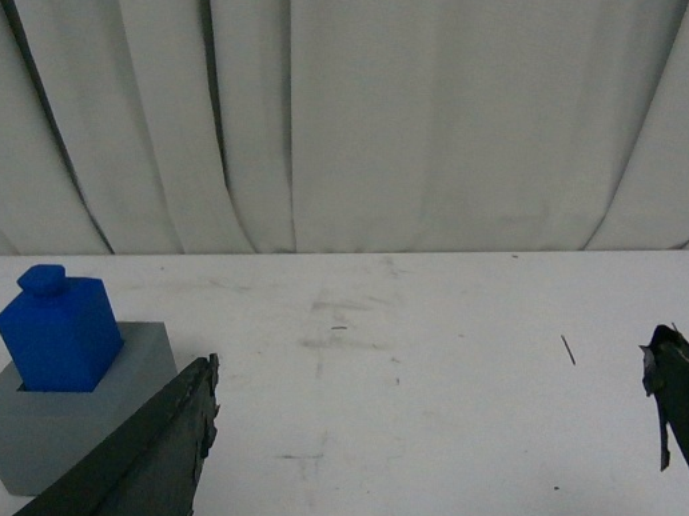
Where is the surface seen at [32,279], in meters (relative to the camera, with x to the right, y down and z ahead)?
(-0.177, 0.012, 0.309)

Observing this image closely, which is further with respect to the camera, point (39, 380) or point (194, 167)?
point (194, 167)

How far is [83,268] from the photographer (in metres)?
0.605

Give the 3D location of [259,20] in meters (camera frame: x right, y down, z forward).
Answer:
(-0.071, -0.199, 0.440)

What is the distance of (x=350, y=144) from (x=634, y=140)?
0.279 meters

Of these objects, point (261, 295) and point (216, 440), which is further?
point (261, 295)

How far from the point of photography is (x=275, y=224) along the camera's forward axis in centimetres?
58.5

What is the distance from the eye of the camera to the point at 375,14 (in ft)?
1.426

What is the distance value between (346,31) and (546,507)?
391mm

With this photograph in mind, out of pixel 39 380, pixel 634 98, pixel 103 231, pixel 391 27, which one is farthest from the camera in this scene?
pixel 103 231

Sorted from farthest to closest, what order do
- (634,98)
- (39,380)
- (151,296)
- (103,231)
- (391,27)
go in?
(103,231), (151,296), (634,98), (391,27), (39,380)

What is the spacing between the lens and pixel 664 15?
0.432 m

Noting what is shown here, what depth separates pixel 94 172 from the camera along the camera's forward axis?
54.0cm

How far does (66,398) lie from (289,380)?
17.1 centimetres

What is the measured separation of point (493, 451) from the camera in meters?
0.380

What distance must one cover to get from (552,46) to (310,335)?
33.6cm

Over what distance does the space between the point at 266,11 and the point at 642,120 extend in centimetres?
36.2

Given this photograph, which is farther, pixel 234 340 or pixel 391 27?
pixel 234 340

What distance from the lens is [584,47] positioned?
1.468ft

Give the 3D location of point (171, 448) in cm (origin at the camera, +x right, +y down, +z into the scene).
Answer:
(-2.6, 2.9, 8.3)

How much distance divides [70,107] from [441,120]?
0.343 meters

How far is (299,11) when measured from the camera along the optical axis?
1.415ft

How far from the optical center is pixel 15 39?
467mm
